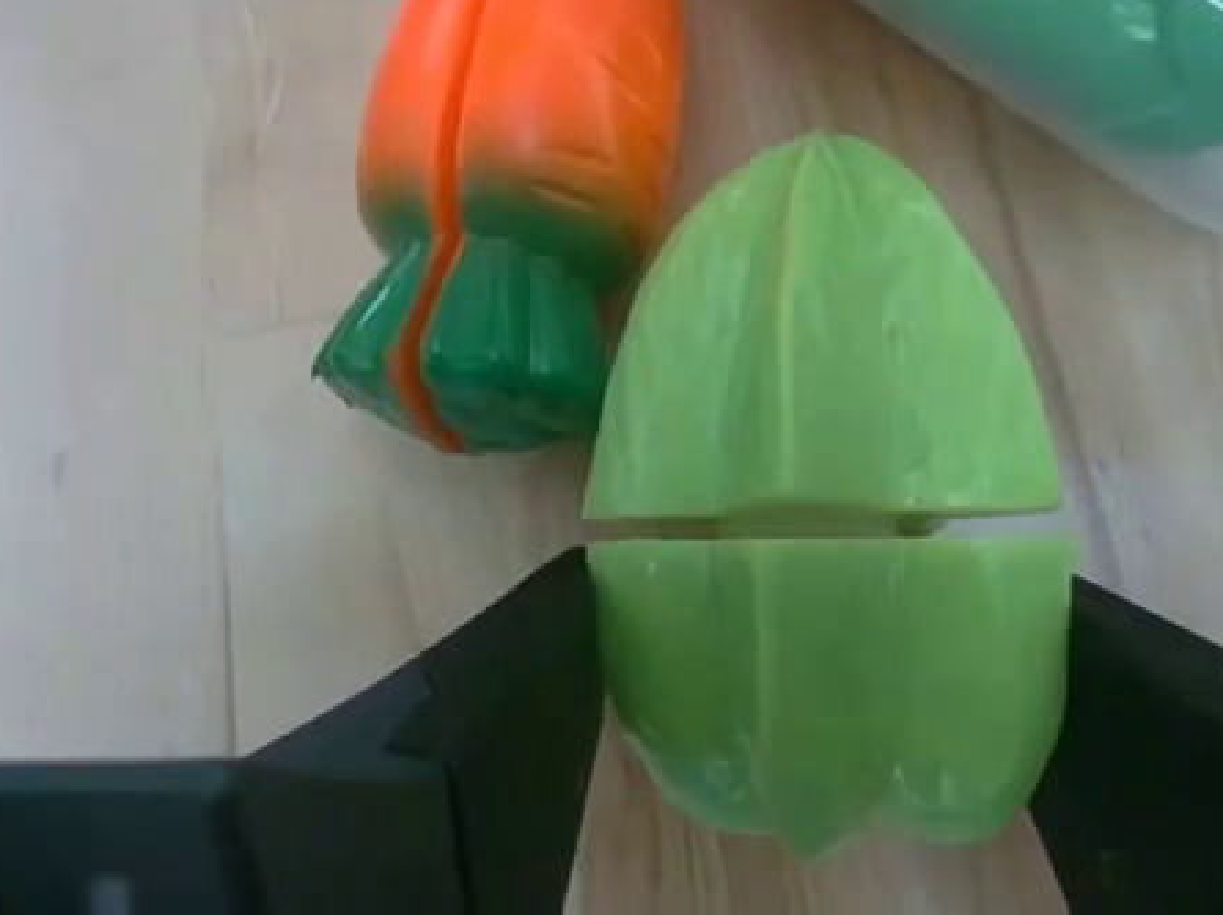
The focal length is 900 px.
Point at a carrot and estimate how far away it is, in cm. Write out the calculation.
Location: (501, 160)
Opposite edges: (357, 148), (667, 209)
Apparent size = √((667 - 357)² + (209 - 148)²) = 316 px
True size ≈ 3.7 cm
Depth = focal length · true size / apparent size = 900 · 3.7 / 316 = 10.5 cm
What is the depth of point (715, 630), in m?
0.088
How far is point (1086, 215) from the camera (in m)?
0.131
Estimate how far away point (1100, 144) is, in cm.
12.2
